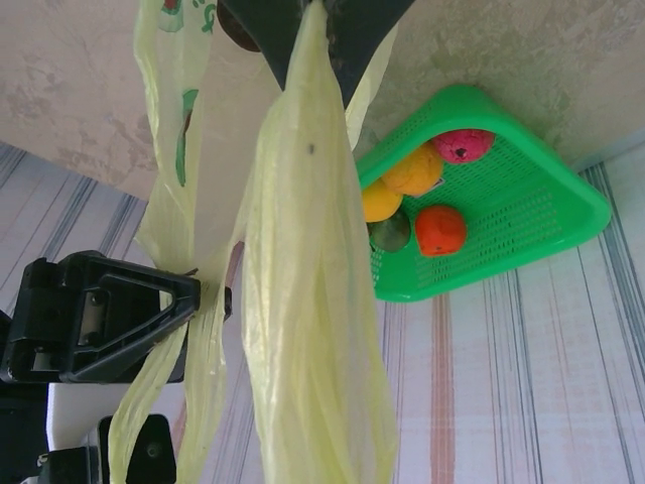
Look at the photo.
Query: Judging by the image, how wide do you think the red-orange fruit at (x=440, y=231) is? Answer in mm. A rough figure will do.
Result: 70 mm.
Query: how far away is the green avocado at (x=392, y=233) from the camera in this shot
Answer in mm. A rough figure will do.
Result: 576 mm.
